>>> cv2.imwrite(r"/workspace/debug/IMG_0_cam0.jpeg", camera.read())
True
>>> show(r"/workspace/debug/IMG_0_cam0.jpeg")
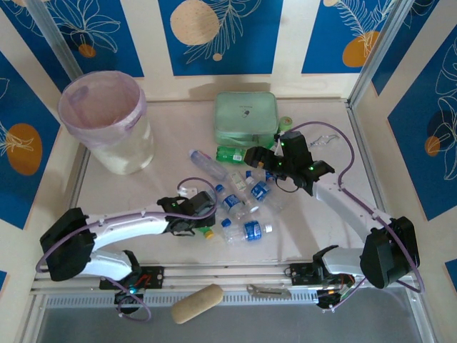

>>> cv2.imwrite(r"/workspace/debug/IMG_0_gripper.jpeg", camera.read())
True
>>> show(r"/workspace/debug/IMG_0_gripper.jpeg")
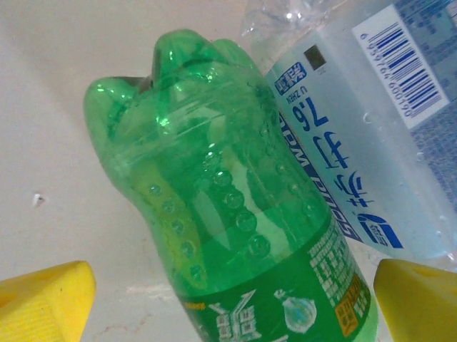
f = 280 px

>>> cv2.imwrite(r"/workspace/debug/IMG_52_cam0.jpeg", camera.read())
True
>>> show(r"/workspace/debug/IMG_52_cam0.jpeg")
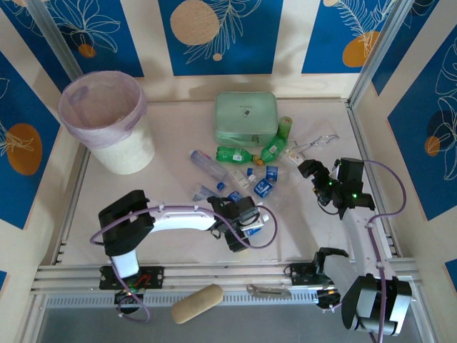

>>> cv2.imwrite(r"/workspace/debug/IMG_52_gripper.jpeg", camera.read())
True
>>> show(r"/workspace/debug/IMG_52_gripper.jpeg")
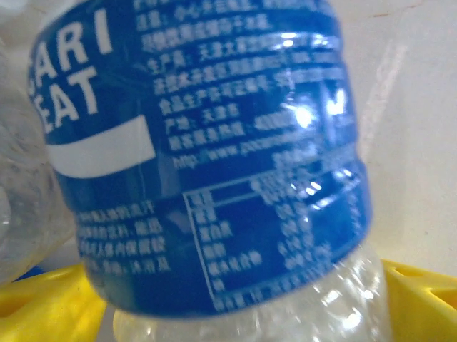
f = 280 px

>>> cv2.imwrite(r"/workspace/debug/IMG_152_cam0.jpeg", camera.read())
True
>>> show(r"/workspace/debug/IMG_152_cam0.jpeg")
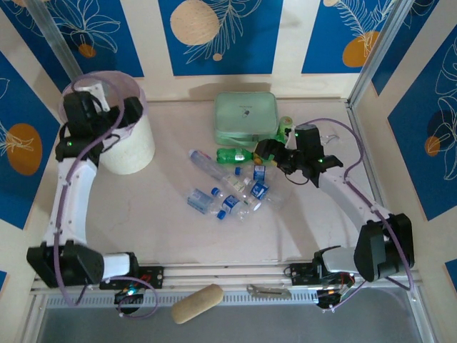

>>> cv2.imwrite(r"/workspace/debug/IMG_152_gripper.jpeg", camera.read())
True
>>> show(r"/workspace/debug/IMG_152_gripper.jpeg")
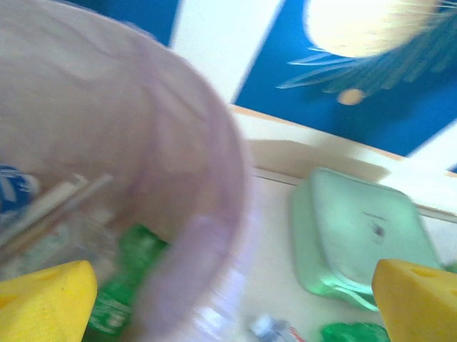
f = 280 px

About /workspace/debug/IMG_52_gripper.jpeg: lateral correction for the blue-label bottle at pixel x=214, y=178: left 4mm
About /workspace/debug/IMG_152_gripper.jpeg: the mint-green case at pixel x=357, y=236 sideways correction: right 215mm
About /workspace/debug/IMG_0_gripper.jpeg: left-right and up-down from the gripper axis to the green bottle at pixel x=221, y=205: left 3mm, up 31mm
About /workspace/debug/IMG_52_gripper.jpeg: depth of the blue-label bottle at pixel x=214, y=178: 55mm
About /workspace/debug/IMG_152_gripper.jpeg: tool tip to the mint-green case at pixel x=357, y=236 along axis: 313mm
